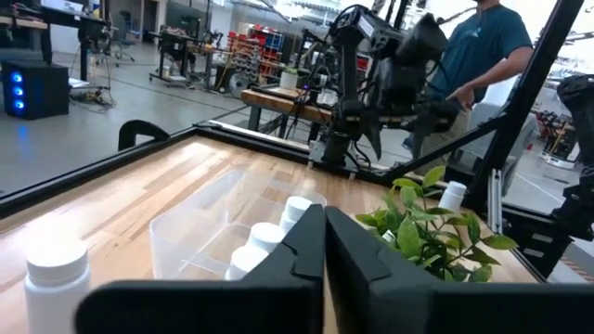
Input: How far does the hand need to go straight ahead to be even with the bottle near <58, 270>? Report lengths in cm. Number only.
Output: 8.0
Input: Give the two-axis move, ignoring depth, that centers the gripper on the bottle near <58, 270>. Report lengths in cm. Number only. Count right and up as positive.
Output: -18.4, -8.6
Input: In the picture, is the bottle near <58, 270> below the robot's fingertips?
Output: yes
